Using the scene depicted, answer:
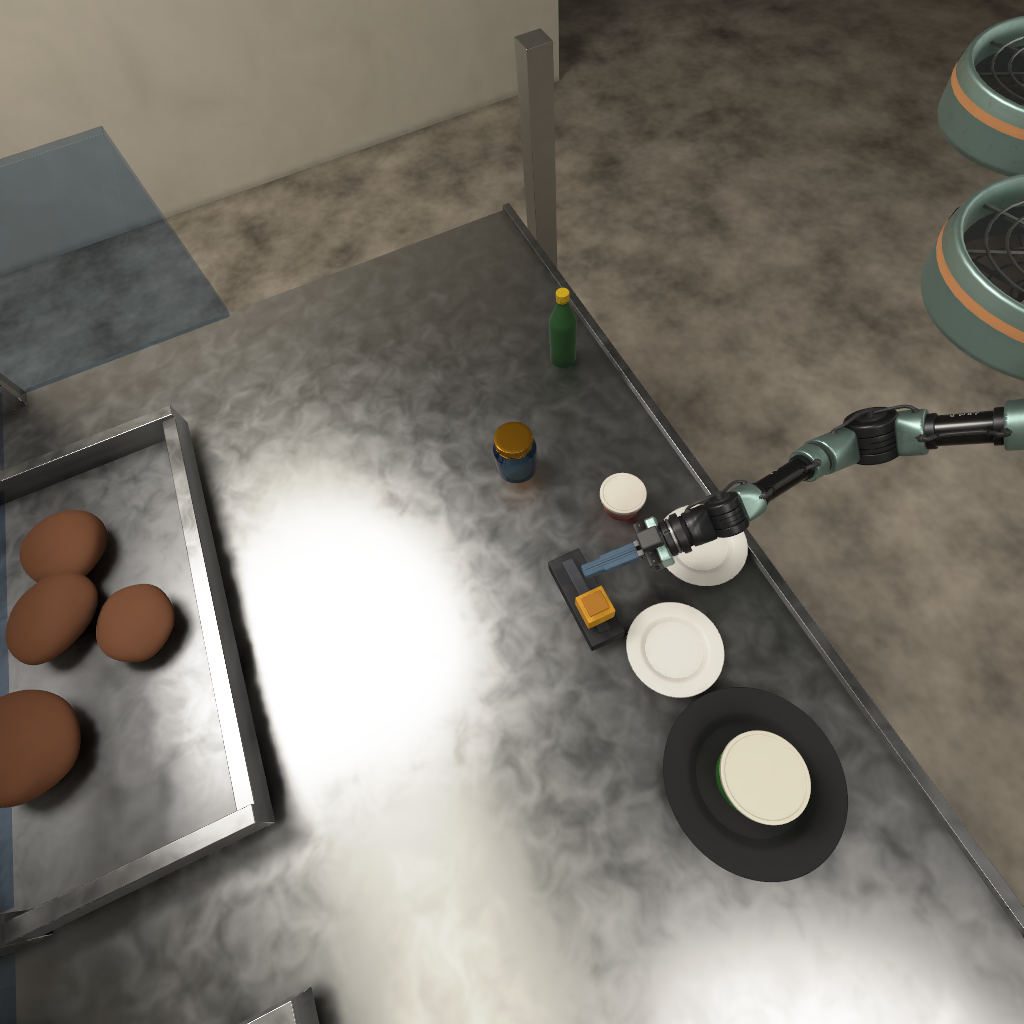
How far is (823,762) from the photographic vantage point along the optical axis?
3.000 ft

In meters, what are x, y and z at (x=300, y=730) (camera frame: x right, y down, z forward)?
(-0.377, 0.390, 1.025)

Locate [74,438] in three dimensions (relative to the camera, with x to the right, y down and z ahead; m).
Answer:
(-1.049, -0.176, 1.377)

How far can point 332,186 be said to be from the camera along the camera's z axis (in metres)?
3.226

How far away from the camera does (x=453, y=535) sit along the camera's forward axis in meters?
1.173

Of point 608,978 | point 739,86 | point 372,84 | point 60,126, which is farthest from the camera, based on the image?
point 739,86

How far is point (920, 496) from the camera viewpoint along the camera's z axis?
2085 millimetres

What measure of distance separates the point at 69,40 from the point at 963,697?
14.111 feet

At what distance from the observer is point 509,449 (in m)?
1.123

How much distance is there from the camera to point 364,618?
1.109 metres

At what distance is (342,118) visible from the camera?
10.458 feet

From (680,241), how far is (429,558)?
237.0cm

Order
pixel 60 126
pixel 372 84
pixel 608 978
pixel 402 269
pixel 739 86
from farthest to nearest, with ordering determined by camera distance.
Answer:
pixel 739 86, pixel 372 84, pixel 60 126, pixel 402 269, pixel 608 978

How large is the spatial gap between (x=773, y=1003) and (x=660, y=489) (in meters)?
0.827

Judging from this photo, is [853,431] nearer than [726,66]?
Yes

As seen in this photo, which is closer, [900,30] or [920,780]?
[920,780]

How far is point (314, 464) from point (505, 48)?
3213mm

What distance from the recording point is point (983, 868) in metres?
0.839

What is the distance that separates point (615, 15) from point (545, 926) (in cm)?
493.7

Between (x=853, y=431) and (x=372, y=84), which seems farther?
(x=372, y=84)

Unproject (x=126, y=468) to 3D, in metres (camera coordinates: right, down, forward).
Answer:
(-0.864, -0.098, 1.288)

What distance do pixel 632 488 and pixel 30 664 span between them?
45.76 inches

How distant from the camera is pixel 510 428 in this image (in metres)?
1.146
